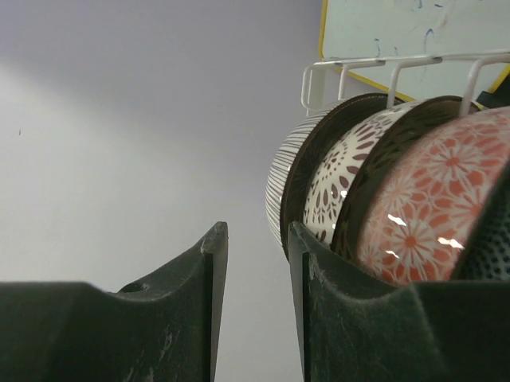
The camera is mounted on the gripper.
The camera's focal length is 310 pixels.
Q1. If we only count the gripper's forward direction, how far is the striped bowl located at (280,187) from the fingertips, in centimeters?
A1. about 1.5 centimeters

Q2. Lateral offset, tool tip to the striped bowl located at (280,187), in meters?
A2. 0.011 meters right

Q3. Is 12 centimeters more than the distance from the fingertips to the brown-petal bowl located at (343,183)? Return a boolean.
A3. true

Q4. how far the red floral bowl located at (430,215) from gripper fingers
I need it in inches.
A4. about 3.2 inches

